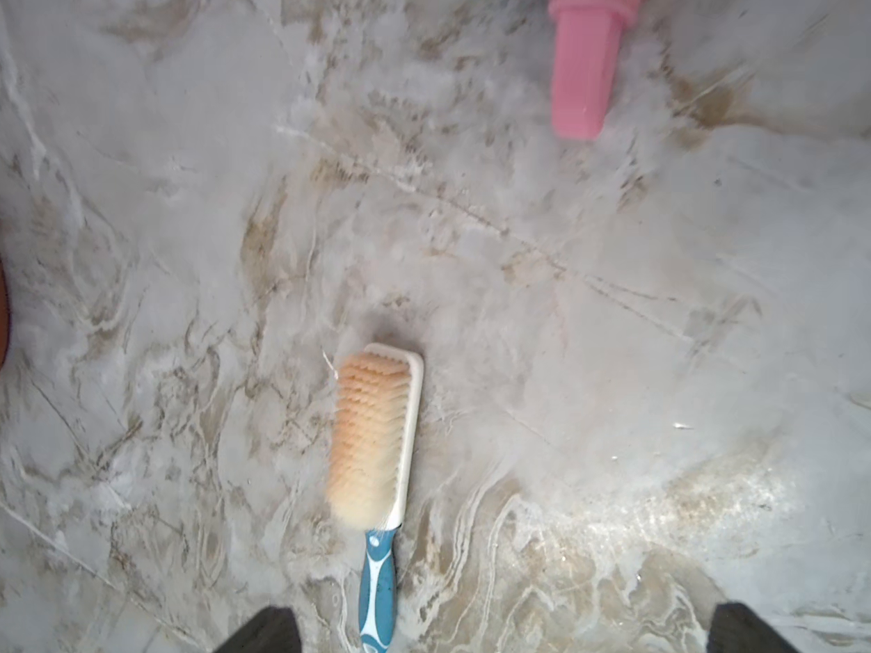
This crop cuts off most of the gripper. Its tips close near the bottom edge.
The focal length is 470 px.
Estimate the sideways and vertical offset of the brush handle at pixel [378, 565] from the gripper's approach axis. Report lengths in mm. 75mm to the left / 130mm down
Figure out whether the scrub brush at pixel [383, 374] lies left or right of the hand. Left
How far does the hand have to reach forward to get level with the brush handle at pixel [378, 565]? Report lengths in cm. About 12.8cm
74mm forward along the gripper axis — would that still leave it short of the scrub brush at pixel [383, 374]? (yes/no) Yes
